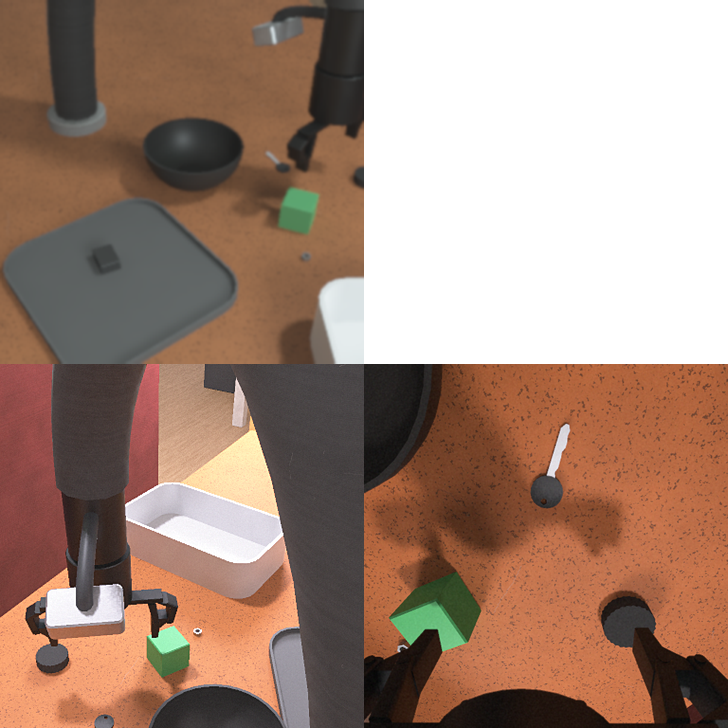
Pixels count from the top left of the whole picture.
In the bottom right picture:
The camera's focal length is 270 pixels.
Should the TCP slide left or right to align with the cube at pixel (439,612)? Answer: The answer is left.
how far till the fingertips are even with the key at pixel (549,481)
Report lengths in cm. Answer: Estimated 5.9 cm.
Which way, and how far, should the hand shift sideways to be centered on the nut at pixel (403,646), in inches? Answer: Should be 4.5 in left.
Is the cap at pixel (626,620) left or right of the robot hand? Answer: Right!
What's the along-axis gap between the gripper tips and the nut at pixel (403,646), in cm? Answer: 6.1 cm from the fingertips.
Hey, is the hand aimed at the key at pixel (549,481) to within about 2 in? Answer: No.
